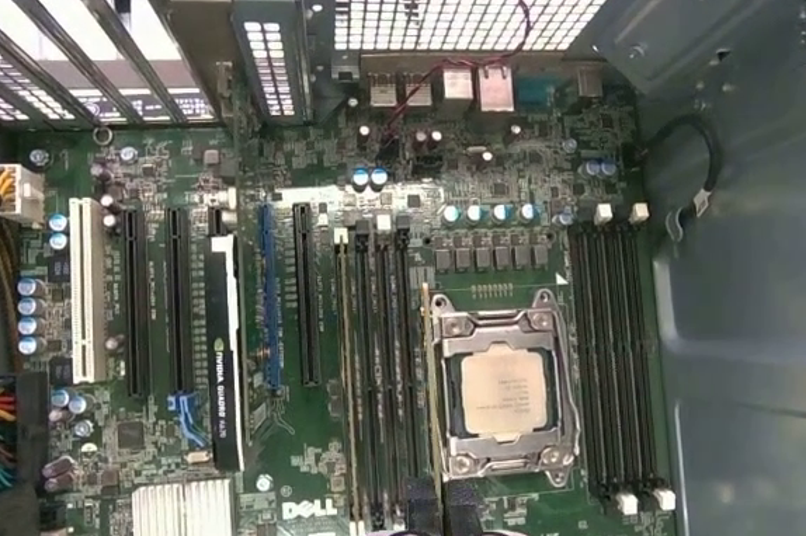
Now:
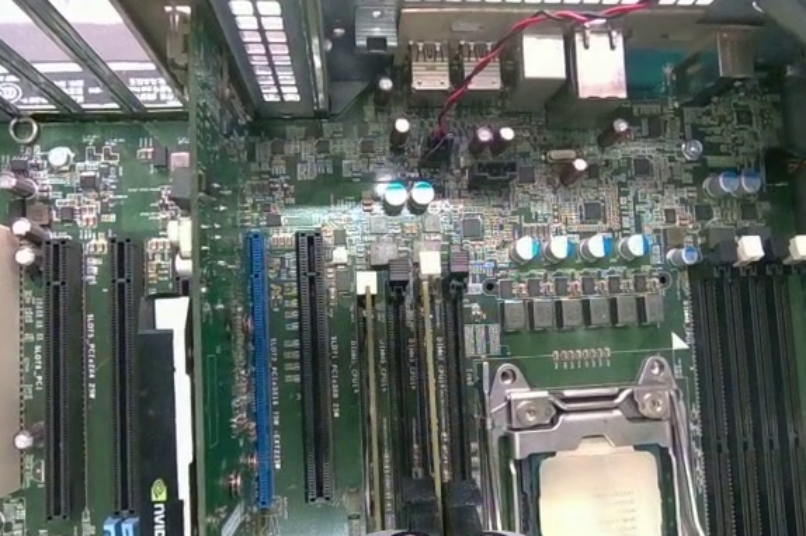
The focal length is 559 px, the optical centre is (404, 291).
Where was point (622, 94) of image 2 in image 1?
[511, 109]
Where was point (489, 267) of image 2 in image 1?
[426, 228]
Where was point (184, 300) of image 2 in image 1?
[231, 237]
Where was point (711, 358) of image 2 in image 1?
[582, 289]
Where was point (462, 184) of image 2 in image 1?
[407, 171]
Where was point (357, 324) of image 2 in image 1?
[335, 268]
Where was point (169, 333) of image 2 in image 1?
[222, 254]
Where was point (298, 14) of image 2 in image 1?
[294, 60]
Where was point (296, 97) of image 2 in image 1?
[292, 112]
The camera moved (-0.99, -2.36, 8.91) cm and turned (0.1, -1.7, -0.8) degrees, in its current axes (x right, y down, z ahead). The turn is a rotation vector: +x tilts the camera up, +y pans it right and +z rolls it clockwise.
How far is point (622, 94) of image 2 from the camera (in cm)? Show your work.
Match in image 1: (511, 109)
Lens distortion: small
With the camera's turn undone = (511, 109) rotated by (-0.1, 1.7, 0.8) degrees = (531, 111)
Parallax in x = 531 - 622 = -91 px
Pixels from centre = 531 - 404 = 127 px
Depth = (focal length × move right - pixels from centre × move ahead) / parallax = (559 × (-0.99) - 127 × 8.91) / (-91) = (-553.41 - 1131.57) / (-91) = -1684.98 / (-91) = 18.5 cm
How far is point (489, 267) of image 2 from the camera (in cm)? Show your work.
Match in image 1: (426, 228)
Lens distortion: small
With the camera's turn undone = (426, 228) rotated by (-0.1, 1.7, 0.8) degrees = (444, 229)
Parallax in x = 444 - 489 = -45 px
Pixels from centre = 444 - 404 = 40 px
Depth = (focal length × move right - pixels from centre × move ahead) / parallax = (559 × (-0.99) - 40 × 8.91) / (-45) = (-553.41 - 356.4) / (-45) = -909.81 / (-45) = 20.2 cm
